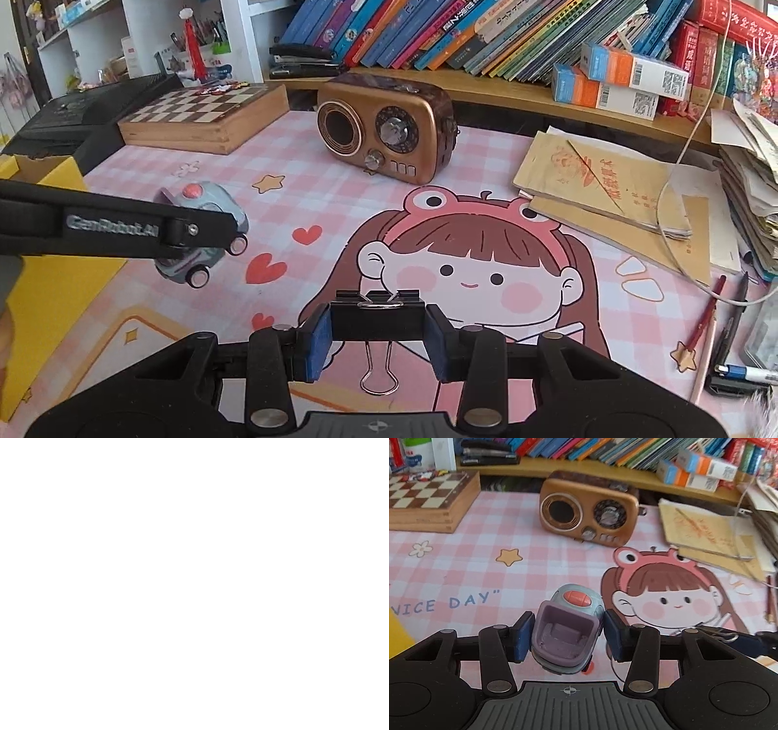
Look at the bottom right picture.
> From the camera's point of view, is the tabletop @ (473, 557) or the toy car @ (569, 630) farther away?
The farther one is the tabletop.
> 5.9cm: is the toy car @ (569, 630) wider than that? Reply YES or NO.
NO
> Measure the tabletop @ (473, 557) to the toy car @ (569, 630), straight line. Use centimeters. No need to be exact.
~23cm
